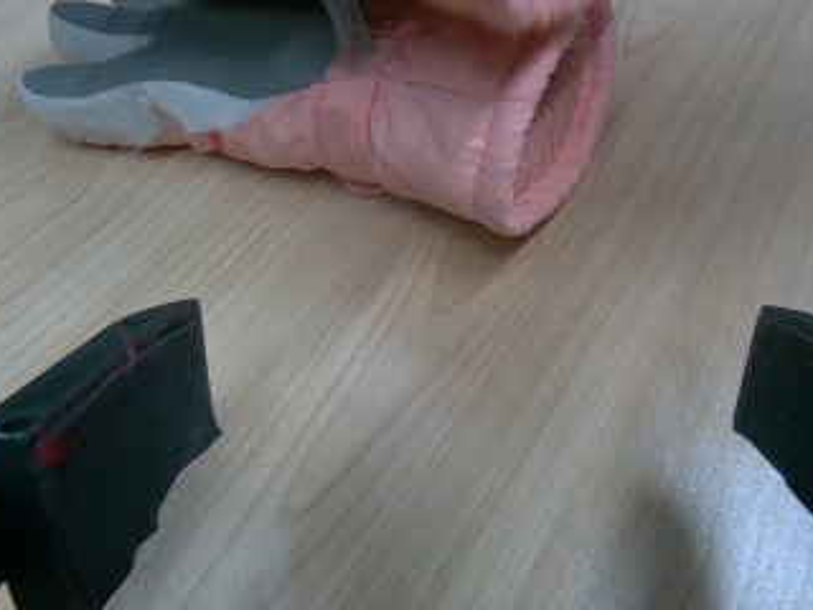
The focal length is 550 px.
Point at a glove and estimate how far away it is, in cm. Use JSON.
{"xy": [445, 118], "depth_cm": 13.2}
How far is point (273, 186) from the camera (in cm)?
17.2
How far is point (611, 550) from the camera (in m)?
0.101
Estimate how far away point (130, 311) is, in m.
0.148
